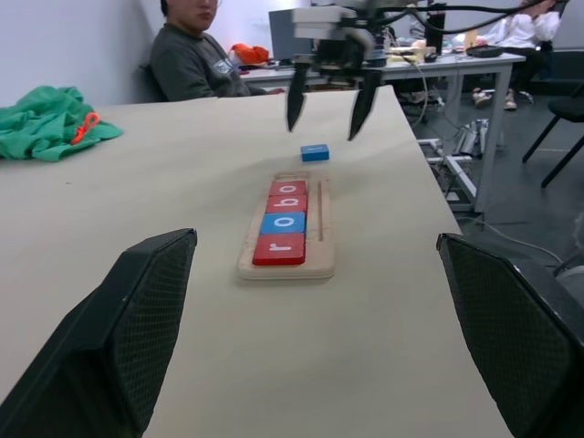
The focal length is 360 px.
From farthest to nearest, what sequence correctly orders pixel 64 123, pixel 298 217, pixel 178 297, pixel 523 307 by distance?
pixel 64 123
pixel 298 217
pixel 178 297
pixel 523 307

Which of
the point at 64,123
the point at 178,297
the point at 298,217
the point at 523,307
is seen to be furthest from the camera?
the point at 64,123

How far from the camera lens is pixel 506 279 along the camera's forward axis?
7.0 centimetres

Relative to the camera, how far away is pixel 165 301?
7.7 centimetres

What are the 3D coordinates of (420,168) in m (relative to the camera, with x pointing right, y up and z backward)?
(0.125, 0.048, -0.349)

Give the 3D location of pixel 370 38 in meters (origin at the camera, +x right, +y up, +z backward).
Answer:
(0.069, 0.155, -0.311)

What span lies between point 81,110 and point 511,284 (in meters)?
0.658

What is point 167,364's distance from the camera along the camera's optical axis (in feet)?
0.257

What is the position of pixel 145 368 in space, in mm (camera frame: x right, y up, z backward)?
(-27, -28, -67)

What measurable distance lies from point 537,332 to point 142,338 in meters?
0.070

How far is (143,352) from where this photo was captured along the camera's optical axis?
6.6cm

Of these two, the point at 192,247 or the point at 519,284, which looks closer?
the point at 519,284

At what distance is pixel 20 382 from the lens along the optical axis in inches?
2.11

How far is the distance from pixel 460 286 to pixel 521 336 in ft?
0.084

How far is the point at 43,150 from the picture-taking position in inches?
18.95

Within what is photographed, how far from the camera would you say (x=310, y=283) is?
0.682ft

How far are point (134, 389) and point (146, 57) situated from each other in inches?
47.05

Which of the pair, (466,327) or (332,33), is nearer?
(466,327)

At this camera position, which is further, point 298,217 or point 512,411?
point 298,217

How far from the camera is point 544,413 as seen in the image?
61 mm

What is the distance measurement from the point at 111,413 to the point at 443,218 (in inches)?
9.87

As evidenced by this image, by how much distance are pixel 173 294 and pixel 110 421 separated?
0.092ft

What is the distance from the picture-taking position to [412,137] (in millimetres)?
432
